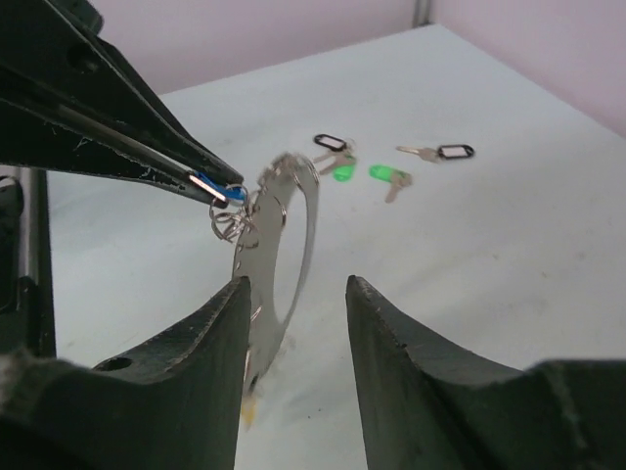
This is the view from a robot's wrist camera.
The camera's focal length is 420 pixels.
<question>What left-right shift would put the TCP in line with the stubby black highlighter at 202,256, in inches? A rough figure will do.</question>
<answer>Not found.</answer>
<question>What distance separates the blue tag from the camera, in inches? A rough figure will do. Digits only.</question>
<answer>6</answer>
